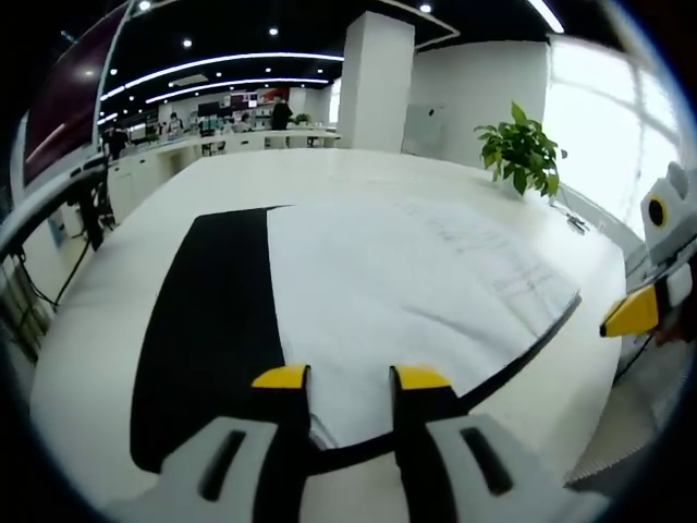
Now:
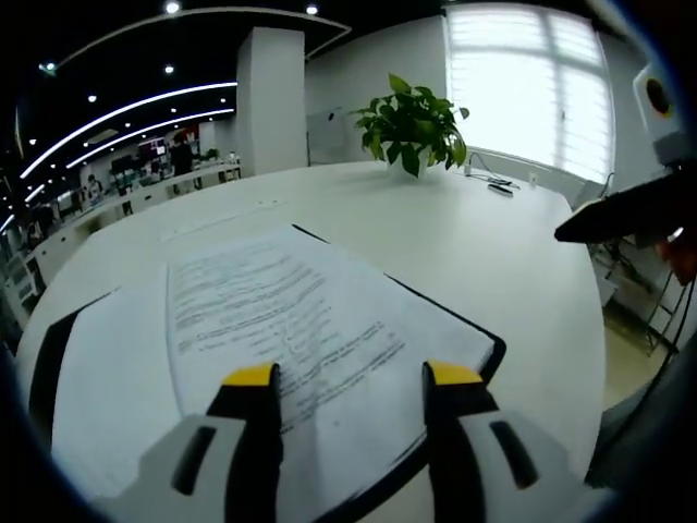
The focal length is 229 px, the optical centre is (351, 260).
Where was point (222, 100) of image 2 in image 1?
[319, 71]
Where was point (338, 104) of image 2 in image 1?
[439, 102]
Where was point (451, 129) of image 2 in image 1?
[552, 164]
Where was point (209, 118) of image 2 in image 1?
[302, 84]
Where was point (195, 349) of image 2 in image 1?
[465, 253]
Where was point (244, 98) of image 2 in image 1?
[351, 75]
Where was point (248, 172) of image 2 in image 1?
[346, 144]
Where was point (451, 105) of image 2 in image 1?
[555, 145]
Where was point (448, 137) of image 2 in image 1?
[548, 171]
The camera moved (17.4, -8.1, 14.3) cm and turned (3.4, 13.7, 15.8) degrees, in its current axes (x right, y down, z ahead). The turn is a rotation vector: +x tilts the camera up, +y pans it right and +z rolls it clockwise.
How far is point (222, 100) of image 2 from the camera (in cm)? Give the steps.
Match in image 1: (319, 71)
Lens distortion: too large to triangulate
Depth ≈ 457.5 cm
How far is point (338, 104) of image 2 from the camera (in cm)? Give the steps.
Match in image 1: (439, 102)
Lens distortion: too large to triangulate
Depth ≈ 289.1 cm
